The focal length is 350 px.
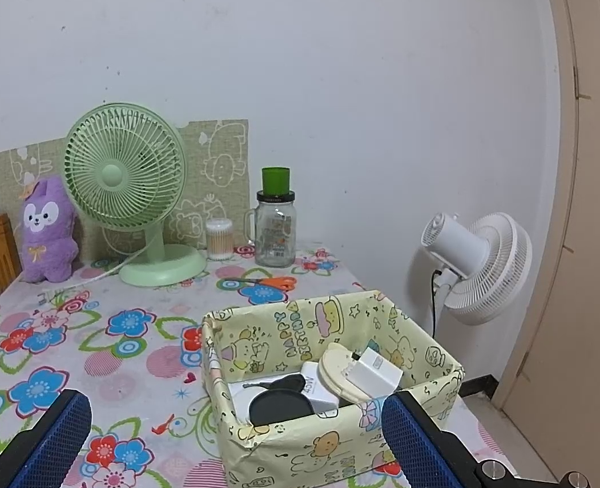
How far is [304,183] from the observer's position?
2.602 ft

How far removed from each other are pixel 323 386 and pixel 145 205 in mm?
379

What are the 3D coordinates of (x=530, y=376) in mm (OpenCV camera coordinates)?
(933, 460, 1095)

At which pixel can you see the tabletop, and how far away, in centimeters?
(136, 416), 29.9 centimeters

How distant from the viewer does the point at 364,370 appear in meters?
0.30

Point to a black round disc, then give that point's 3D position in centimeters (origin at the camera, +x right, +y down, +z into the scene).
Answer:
[281,408], at (-1.2, 13.9, 27.6)

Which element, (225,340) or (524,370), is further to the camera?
(524,370)

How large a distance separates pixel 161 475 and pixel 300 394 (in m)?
0.14

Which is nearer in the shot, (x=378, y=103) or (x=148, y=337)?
(x=148, y=337)

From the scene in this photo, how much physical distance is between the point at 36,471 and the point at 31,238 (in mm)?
685

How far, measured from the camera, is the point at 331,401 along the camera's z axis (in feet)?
0.99

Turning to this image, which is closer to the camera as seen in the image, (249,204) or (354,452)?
(354,452)

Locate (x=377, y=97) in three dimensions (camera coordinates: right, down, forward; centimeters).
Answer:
(19.3, -34.8, 77.4)

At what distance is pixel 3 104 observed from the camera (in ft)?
1.72

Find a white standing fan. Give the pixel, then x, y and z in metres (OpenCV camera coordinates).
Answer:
[484,262], at (0.441, 0.029, 0.754)

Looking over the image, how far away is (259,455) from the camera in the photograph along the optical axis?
0.628ft

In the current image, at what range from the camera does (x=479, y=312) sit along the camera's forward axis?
2.374ft

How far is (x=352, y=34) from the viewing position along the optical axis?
70.8 centimetres

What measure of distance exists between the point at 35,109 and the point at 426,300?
1.14 meters

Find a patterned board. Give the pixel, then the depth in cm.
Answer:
(221, 154), 72.2 cm

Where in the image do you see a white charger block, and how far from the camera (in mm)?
(378, 374), 301 mm

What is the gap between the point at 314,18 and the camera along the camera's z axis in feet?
2.21
